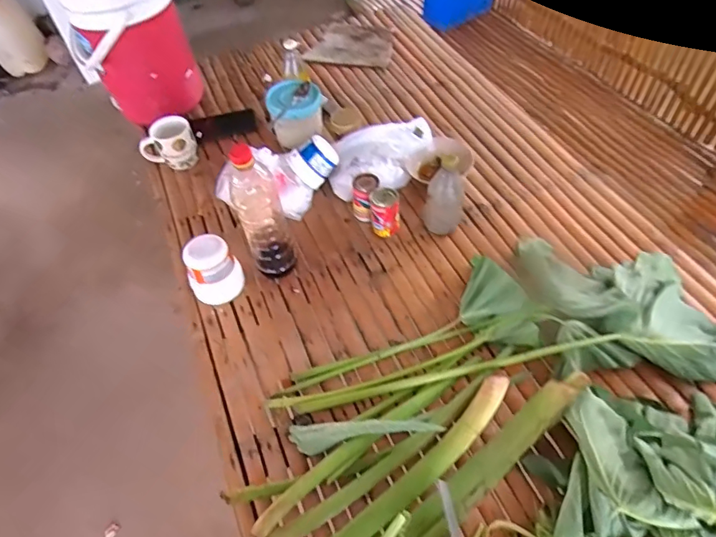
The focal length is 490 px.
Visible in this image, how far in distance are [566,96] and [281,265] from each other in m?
1.558

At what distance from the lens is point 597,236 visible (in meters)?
0.944

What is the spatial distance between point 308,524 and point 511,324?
0.426 meters

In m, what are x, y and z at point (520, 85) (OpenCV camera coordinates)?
(0.666, -0.747, 2.017)

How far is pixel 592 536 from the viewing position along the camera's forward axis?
1.941 ft

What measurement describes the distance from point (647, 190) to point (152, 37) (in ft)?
4.729

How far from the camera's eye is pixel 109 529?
1412 mm

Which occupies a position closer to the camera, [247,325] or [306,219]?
[247,325]

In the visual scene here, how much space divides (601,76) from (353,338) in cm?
155.8

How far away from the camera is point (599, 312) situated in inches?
30.65

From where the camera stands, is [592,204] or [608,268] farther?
[592,204]

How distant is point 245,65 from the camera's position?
1.350 meters

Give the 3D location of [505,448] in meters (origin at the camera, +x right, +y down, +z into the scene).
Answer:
(0.204, 0.250, 0.684)

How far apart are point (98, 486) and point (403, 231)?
48.82 inches

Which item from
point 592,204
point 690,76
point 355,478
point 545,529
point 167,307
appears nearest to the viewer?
point 545,529

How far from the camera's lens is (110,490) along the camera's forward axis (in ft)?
4.866

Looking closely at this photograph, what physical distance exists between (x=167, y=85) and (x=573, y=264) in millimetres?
988

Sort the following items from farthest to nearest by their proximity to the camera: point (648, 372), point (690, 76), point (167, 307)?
point (167, 307) → point (690, 76) → point (648, 372)

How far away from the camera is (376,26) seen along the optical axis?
143.2 cm

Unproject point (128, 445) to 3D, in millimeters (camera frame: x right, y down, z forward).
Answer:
(-700, 539, 1513)

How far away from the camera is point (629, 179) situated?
1548 mm

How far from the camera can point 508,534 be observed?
0.644 metres
